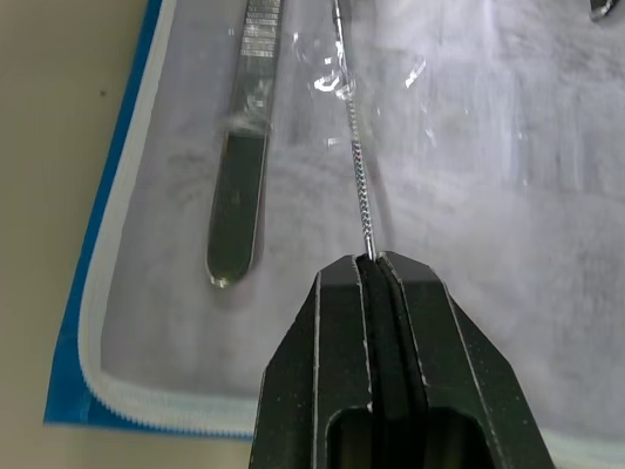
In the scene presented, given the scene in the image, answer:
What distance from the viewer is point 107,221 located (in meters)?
0.108

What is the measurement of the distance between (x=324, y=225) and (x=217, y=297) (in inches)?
1.20

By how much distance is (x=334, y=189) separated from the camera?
0.374 ft

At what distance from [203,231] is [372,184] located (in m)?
0.043

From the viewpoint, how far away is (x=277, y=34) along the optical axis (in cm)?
12.0

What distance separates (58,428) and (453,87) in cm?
12.9

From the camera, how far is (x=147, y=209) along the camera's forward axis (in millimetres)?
109

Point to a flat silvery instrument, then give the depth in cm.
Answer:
[243,184], 11.3 cm

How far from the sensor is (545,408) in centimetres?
11.0

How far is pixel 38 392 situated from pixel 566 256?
134mm

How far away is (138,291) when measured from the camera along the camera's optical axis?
106 mm

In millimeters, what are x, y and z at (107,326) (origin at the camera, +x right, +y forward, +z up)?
(-47, 105, -21)

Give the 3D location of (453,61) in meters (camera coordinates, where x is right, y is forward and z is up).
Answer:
(0.038, 0.122, 0.047)

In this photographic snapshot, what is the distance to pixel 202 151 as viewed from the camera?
0.371 ft

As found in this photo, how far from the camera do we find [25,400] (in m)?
0.106

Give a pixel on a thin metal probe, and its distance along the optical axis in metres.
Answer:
(355, 148), 0.116 metres
